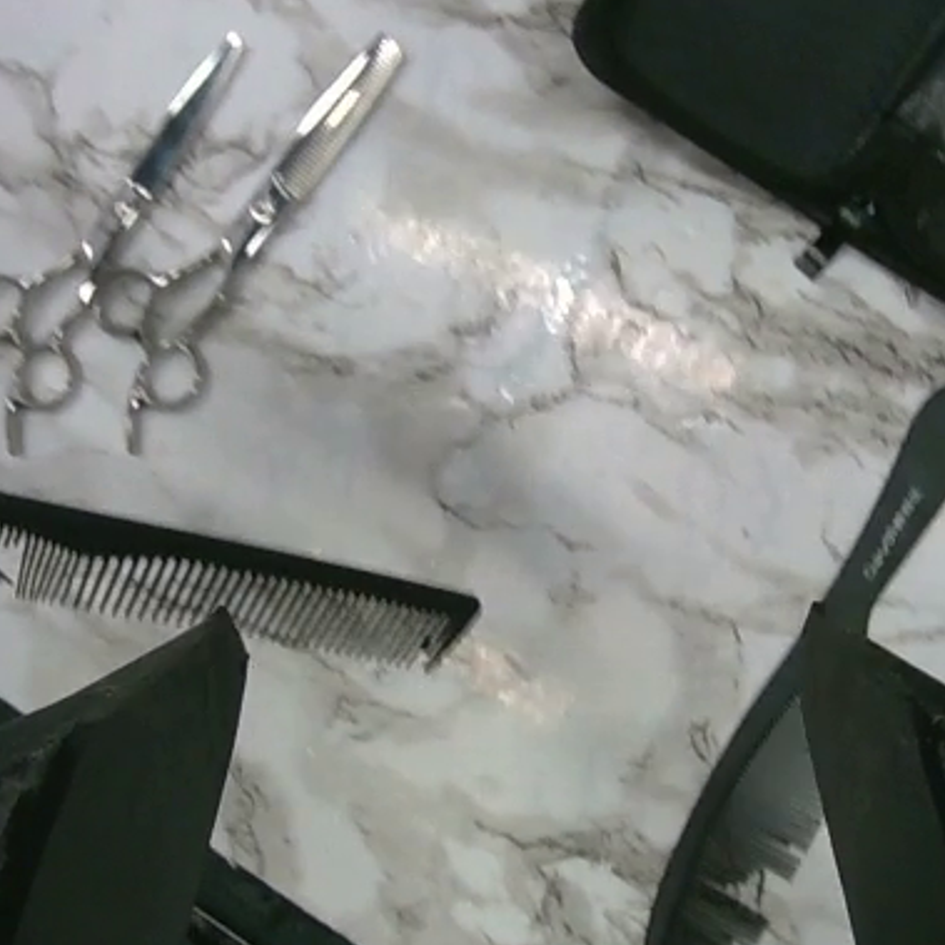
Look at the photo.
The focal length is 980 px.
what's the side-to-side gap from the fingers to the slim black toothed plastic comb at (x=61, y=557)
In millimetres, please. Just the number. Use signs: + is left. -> 97
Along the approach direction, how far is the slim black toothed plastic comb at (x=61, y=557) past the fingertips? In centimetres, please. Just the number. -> 4.3
